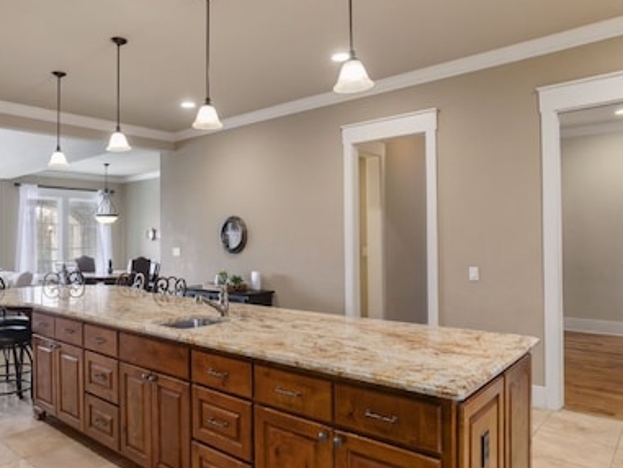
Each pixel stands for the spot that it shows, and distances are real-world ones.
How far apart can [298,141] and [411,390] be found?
4.08 m

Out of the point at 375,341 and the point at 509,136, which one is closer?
the point at 375,341

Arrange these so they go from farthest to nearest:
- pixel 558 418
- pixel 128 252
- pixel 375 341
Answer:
pixel 128 252, pixel 558 418, pixel 375 341

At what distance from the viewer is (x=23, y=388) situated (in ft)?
14.0

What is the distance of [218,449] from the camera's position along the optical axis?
2080mm

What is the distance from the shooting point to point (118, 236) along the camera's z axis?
11618 mm

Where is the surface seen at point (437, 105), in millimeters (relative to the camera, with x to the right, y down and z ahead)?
(1075, -1092, 4293)

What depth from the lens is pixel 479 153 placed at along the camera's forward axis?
4.04 m

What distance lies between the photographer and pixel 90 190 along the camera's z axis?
11.0 m

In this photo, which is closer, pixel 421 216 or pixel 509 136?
pixel 509 136

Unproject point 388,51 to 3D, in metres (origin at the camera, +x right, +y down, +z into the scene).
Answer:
(0.59, -1.42, 3.92)

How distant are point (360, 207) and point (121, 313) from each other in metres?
3.19

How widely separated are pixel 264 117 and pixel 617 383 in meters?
4.40

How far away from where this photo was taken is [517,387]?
1958 millimetres

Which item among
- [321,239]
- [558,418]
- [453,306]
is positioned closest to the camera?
[558,418]

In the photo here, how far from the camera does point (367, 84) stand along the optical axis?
97.1 inches

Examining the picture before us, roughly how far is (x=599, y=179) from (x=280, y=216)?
4372 mm

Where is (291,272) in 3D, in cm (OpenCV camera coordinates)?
(-22, 43, 530)

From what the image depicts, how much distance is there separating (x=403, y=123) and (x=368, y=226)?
61.2 inches

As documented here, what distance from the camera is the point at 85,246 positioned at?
10998mm

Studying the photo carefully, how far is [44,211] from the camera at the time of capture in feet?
33.4

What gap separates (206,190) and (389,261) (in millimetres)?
2490

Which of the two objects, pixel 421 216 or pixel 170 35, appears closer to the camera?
pixel 170 35
